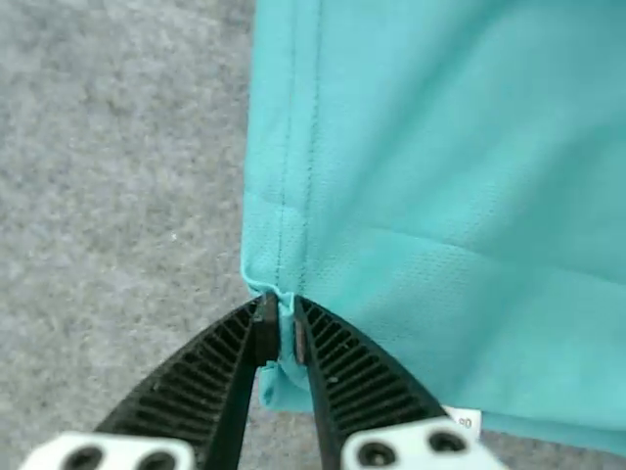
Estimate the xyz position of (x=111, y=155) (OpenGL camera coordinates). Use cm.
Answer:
(-5.6, 2.2, -13.1)

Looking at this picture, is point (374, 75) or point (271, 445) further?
point (271, 445)

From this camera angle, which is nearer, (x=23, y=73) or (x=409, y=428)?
(x=409, y=428)

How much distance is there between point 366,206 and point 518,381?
68mm

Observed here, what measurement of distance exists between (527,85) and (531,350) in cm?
7.4

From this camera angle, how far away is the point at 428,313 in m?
0.123

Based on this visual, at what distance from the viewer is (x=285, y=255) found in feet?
0.397

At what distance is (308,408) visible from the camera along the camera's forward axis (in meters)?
0.143

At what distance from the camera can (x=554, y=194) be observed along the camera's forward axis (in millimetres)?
123

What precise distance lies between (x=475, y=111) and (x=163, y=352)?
0.391ft

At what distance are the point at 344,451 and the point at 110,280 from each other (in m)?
0.098

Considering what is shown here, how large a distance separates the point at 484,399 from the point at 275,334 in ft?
0.217

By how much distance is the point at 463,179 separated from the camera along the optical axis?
0.122 m

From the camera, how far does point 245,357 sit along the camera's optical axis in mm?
103

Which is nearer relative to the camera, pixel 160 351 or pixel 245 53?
pixel 245 53

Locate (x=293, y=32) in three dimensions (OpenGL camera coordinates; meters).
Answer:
(-0.002, 0.053, -0.118)

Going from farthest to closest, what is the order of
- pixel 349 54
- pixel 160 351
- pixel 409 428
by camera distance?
pixel 160 351, pixel 349 54, pixel 409 428

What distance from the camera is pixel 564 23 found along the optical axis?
118mm

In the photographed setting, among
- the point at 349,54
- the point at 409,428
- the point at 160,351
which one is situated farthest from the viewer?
the point at 160,351

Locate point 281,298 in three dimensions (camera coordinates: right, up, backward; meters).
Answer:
(-0.006, -0.018, -0.121)

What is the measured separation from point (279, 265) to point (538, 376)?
8.2 cm

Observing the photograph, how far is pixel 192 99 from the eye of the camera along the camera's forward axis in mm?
126

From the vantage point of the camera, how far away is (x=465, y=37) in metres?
0.118
